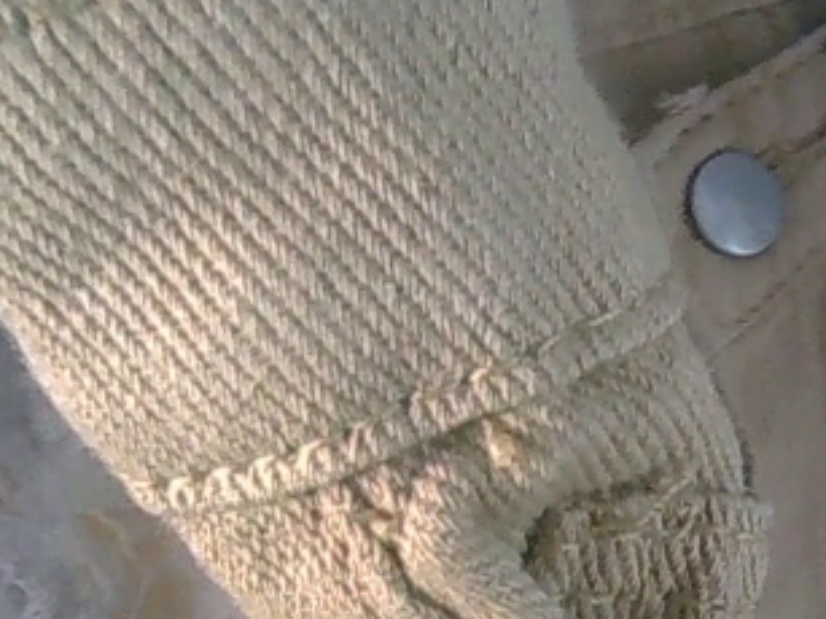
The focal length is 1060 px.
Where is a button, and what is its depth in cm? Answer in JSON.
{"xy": [733, 187], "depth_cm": 18.2}
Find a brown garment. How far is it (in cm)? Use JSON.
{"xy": [289, 187], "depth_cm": 8.2}
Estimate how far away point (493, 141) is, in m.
0.09
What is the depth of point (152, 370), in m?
0.08
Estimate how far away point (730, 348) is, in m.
0.19
